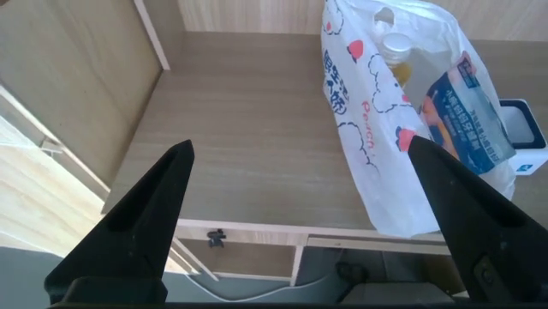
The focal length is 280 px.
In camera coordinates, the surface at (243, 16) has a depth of 61.8 cm.
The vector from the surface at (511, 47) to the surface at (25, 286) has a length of 160.6 cm.
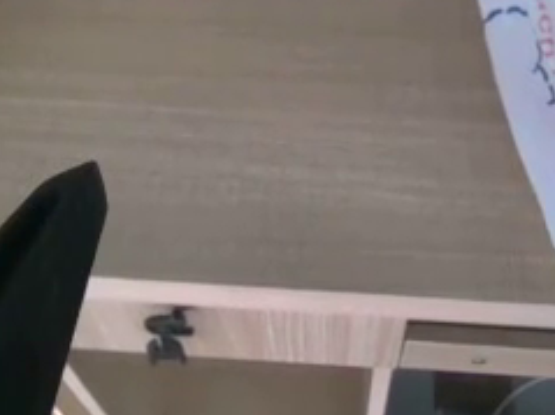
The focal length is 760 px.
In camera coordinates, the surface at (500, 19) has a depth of 42.6 cm.
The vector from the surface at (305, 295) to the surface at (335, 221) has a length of 5.0 cm.
